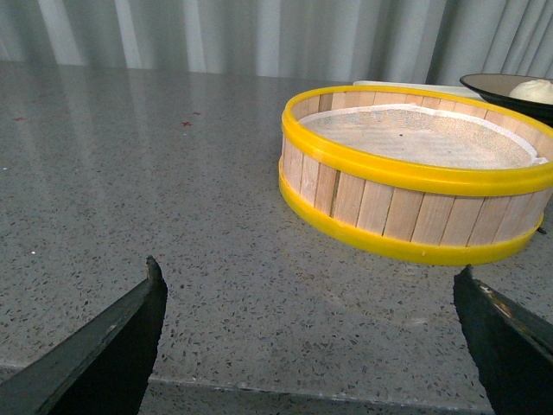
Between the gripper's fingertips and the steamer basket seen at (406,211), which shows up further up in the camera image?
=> the steamer basket seen at (406,211)
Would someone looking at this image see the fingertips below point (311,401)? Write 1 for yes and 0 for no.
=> 0
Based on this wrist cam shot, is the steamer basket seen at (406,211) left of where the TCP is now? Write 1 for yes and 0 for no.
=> 0
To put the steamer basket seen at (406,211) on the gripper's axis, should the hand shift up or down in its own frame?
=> down
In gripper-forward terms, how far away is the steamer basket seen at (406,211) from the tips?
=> about 107 millimetres
